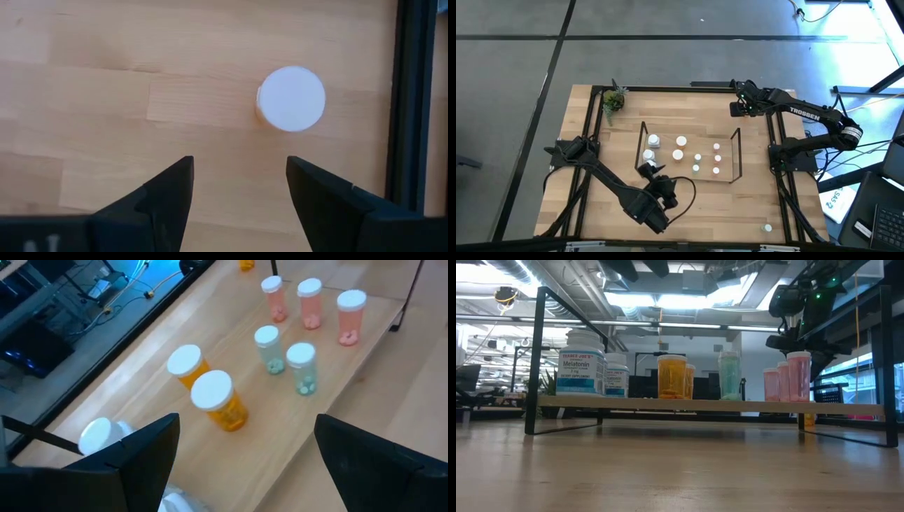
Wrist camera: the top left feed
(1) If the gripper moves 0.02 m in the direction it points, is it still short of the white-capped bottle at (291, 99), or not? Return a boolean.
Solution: True
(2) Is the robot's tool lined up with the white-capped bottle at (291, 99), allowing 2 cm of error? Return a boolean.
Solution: False
